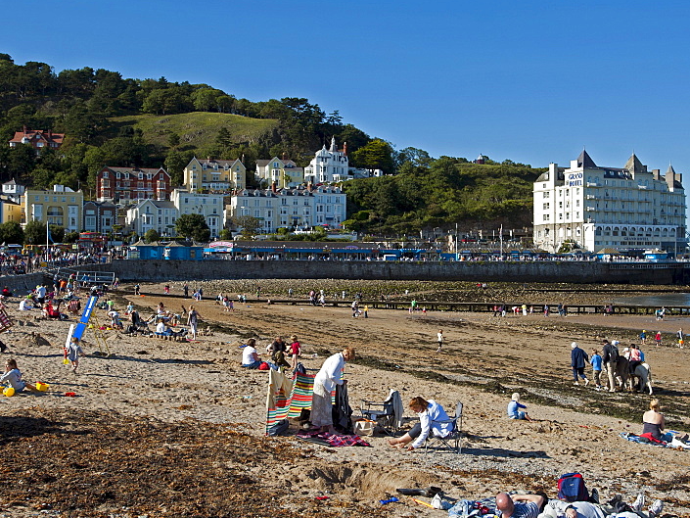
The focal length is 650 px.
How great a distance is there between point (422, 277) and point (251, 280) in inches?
601

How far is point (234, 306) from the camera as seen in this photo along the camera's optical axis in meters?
35.6

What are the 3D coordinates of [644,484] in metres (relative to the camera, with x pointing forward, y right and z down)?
(7.22, 3.37, 2.54)

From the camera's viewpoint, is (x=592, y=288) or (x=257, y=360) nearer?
(x=257, y=360)

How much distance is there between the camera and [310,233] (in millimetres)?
78107

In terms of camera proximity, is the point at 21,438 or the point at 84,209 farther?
the point at 84,209

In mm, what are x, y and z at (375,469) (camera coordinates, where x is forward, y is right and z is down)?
(7258, 340, 2329)

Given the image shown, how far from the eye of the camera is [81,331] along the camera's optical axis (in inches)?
501

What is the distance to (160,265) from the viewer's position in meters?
53.3

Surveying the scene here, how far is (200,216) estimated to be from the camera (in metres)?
74.9

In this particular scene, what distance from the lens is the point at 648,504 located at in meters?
6.42

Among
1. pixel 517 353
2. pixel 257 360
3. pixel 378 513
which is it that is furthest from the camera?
pixel 517 353

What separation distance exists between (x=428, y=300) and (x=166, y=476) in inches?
1432

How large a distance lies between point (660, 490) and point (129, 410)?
6.92 m

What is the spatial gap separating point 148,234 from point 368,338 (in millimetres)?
55661

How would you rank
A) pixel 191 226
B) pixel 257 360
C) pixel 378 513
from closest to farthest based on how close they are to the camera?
pixel 378 513, pixel 257 360, pixel 191 226

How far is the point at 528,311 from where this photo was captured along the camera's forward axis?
1425 inches

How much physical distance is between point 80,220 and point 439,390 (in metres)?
76.8

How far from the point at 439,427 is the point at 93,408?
4.86 meters

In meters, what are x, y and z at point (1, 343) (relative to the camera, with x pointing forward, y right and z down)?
(13.24, -6.73, 1.65)

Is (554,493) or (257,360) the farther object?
(257,360)

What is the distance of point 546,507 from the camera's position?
5.92 meters

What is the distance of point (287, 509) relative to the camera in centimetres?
610
